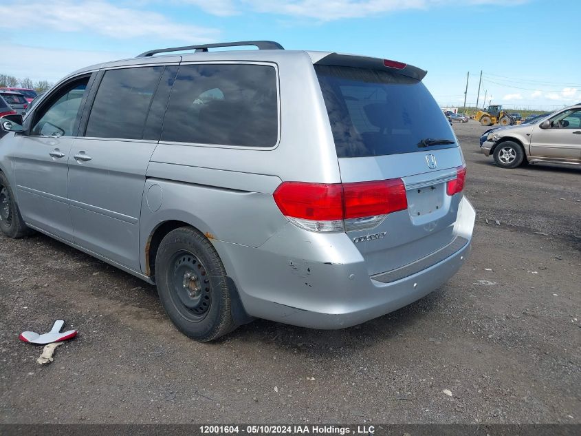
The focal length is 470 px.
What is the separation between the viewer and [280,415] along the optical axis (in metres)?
2.50

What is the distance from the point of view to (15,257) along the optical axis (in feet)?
15.7

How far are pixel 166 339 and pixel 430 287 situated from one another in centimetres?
185

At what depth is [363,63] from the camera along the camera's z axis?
2936 mm

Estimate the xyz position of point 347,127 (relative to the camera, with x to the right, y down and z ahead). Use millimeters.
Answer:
(324, -511, 2641)

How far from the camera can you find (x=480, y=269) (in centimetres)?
481

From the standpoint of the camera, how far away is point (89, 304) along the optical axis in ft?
12.3

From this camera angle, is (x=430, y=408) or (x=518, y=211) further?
(x=518, y=211)

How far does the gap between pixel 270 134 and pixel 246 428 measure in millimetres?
1599

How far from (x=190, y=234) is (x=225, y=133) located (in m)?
0.68

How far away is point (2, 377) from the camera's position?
277 centimetres

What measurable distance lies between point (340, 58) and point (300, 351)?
190cm

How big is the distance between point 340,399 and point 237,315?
795 mm

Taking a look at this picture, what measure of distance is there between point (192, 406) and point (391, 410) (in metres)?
1.09

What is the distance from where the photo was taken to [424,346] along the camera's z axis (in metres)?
3.22

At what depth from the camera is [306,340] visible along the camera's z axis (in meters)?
3.27

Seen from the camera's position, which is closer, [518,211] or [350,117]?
[350,117]

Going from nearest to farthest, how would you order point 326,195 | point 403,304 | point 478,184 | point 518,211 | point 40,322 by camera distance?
point 326,195, point 403,304, point 40,322, point 518,211, point 478,184

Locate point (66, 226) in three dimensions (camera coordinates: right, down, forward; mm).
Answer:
(-2048, 82, 4250)

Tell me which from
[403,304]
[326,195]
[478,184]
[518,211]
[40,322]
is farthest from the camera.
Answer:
[478,184]

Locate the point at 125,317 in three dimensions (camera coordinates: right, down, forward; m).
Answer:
(-1.26, 0.76, 3.56)

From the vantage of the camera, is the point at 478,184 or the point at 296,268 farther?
the point at 478,184

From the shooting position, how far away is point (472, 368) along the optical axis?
2977mm
